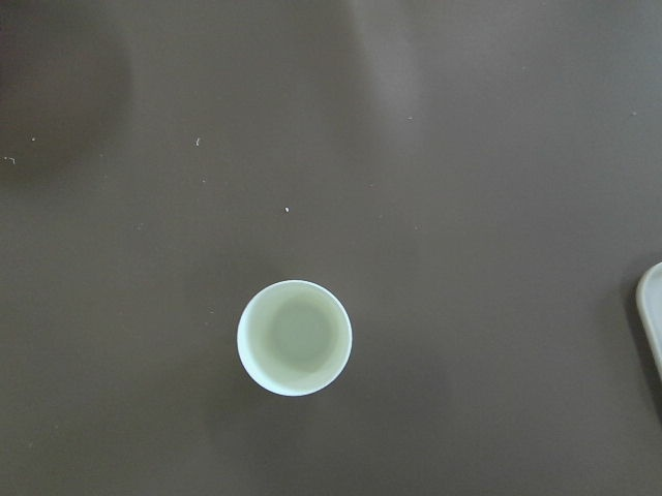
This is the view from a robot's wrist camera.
From the viewpoint of this photo, the point at (503, 420) is four hundred ten millimetres away.
Looking through the camera, the point at (621, 370) is about four hundred seventeen millimetres away.
The point at (56, 29) has a depth from the camera of four hundred fifty-six millimetres.
The distance from the camera to the point at (510, 405) is four hundred eleven millimetres.
Between the point at (621, 370) and the point at (533, 376), the distance is seventy-eight millimetres.
